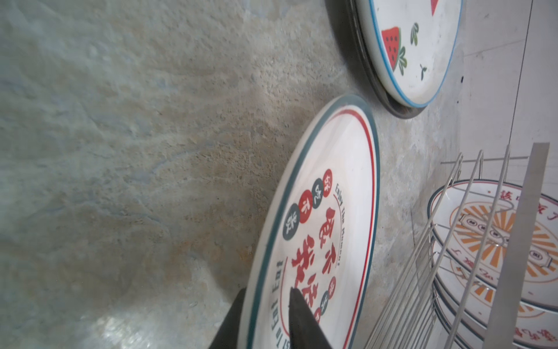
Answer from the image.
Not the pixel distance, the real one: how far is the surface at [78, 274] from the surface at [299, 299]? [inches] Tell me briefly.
Estimated: 3.6 inches.

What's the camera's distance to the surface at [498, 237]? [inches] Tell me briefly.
10.4 inches from the camera.

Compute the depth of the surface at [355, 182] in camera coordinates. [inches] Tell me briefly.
Around 6.7 inches.

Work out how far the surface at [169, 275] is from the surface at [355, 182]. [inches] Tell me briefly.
It comes to 6.0 inches.

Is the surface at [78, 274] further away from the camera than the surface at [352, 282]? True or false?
False

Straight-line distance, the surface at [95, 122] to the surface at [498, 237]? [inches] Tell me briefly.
That's roughly 17.1 inches.

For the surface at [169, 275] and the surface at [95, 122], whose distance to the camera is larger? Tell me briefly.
Looks like the surface at [169, 275].

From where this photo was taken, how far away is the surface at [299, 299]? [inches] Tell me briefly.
Approximately 3.3 inches.

